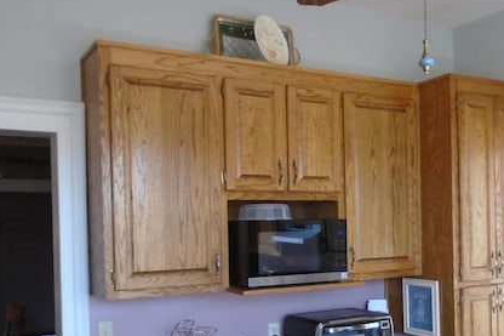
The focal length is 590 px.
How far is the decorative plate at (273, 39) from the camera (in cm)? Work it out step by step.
Endpoints: (261, 15), (280, 64)
True size ≈ 24.9 cm
Size in the image = √((280 − 261)² + (64 − 15)²) = 53 px
Distance = focal length × true size / size in the image = 590 × 24.9 / 53 = 277.2 cm
